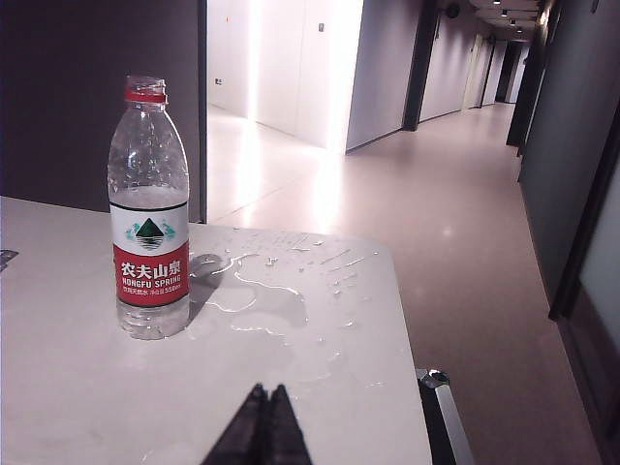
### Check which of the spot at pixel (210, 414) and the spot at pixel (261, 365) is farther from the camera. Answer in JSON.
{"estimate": "spot at pixel (261, 365)"}

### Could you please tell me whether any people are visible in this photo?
No, there are no people visible.

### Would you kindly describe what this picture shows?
A clear plastic bottle with a red and white label stands on a pale table beside some spilled water, with a long corridor in the background.

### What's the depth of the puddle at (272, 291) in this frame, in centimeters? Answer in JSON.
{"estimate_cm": 52.3}

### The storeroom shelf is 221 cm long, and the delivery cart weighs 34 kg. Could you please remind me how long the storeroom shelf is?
221 cm

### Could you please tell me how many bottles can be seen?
There is one bottle.

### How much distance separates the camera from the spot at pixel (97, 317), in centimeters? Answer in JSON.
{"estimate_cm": 43.8}

